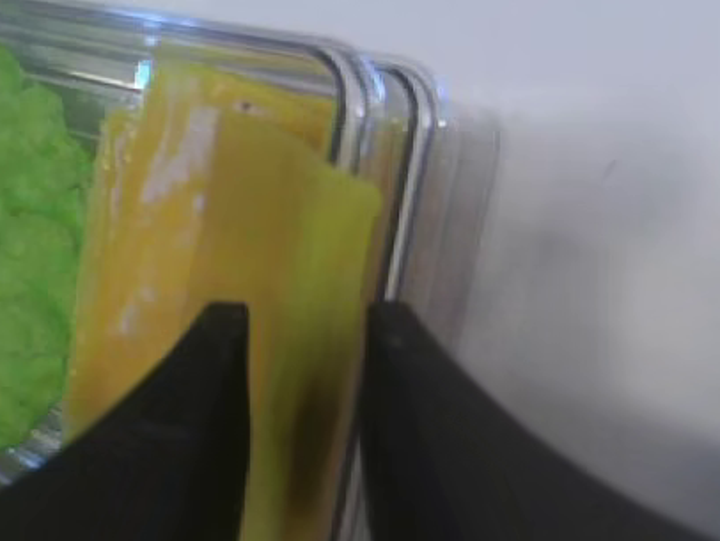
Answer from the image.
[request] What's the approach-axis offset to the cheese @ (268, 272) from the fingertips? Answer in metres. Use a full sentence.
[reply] The forward distance from the fingertips along the approach axis to the cheese @ (268, 272) is 0.021m.
